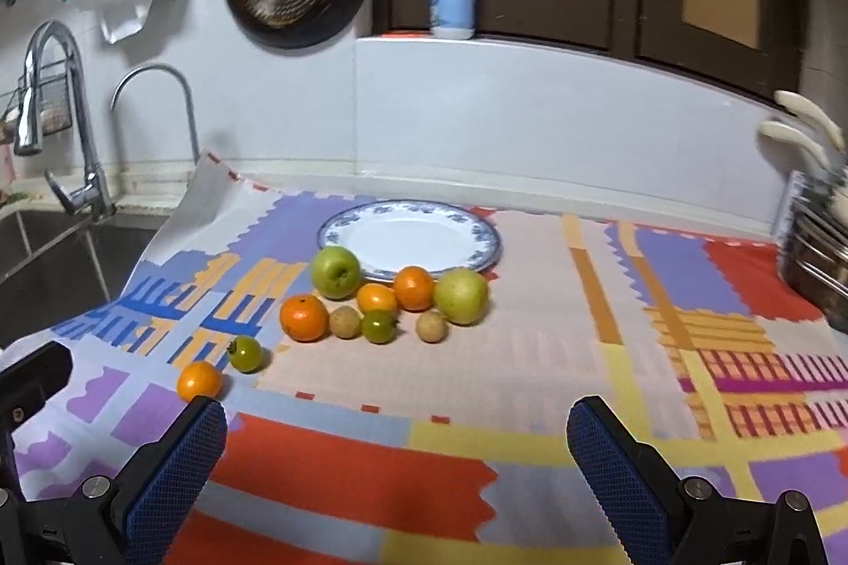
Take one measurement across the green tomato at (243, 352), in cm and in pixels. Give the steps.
True span ≈ 3.2 cm
Opposite edges: (231, 340), (260, 370)
Apparent span = √((260 − 231)² + (370 − 340)²) = 42 px
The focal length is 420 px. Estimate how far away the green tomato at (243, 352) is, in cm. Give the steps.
Depth = focal length × true span ÷ apparent span = 420 × 3.2 ÷ 42 = 32.0 cm
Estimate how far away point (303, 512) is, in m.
0.210
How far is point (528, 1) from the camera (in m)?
0.491
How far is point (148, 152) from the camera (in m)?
0.665
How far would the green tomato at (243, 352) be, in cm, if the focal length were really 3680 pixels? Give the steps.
Depth = focal length × true span ÷ apparent span = 3680 × 3.2 ÷ 42 = 280.4 cm
